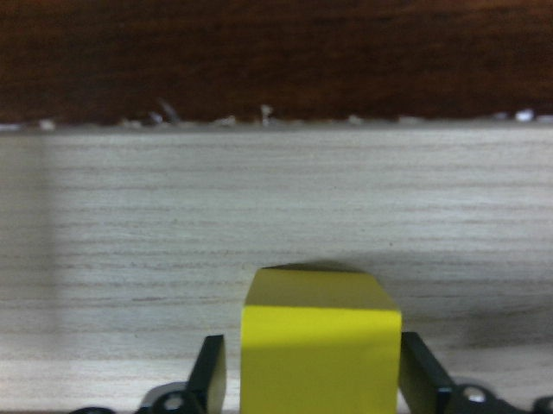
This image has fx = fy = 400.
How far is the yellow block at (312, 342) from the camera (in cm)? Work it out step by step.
Actual span ≈ 4.7 cm
Edges: (242, 341), (399, 344)
Span in the image = sqrt((399 - 242)^2 + (344 - 341)^2) = 157 px
Depth = focal length * actual span / span in the image = 400 * 4.7 / 157 = 12.0 cm
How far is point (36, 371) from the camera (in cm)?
18.2
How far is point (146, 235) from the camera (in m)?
0.18
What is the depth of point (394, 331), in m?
0.12
